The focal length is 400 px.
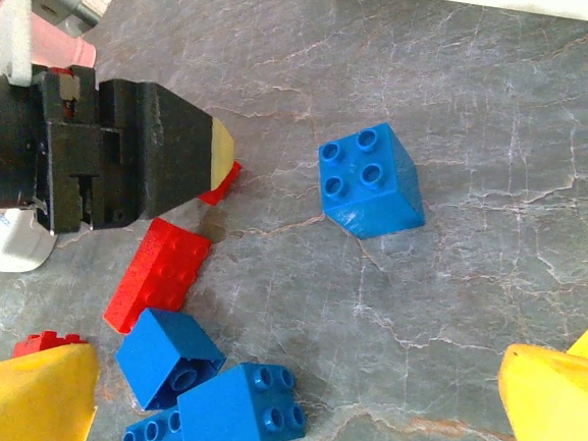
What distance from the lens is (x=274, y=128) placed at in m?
0.247

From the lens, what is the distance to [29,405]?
7.2cm

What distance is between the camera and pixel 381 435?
155 mm

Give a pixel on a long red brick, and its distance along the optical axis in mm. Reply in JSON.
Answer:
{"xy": [160, 274], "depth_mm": 217}

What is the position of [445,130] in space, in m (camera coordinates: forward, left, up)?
(0.185, -0.071, 0.042)

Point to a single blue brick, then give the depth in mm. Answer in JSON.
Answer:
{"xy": [370, 181], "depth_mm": 151}

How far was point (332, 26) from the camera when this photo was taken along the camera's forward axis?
0.251 metres

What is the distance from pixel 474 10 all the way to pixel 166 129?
6.47 inches

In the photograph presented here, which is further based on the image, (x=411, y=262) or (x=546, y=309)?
(x=411, y=262)

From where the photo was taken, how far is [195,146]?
7.33 inches

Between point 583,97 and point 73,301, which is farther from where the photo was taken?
point 73,301

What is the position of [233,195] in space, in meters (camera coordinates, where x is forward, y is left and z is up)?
(0.246, 0.037, 0.016)

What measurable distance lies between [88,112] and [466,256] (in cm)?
16.7

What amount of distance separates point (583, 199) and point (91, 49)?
0.485 m

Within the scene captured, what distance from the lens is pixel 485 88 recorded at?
18.1 centimetres

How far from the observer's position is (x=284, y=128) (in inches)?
9.54

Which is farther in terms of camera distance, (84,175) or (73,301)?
(73,301)

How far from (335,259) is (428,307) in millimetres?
49

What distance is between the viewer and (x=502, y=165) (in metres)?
0.165
